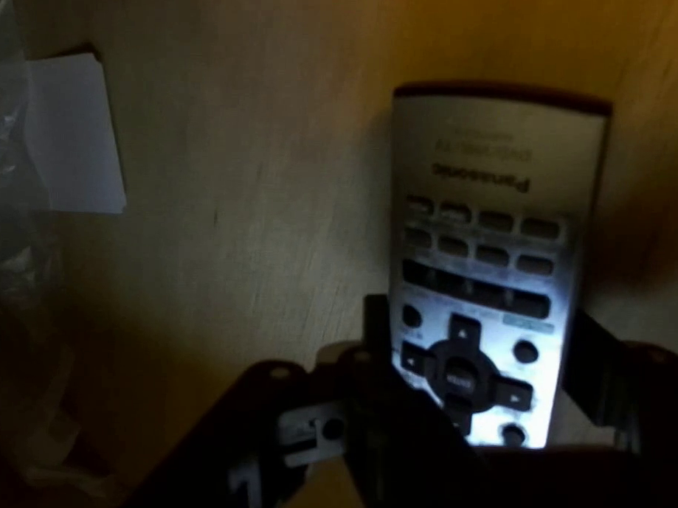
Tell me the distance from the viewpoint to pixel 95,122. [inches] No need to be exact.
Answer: 8
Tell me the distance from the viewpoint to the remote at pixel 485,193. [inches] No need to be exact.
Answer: 5
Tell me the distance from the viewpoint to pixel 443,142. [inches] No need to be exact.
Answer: 5
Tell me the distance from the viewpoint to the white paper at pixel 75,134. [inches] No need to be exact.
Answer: 9
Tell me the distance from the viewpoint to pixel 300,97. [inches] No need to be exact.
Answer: 7
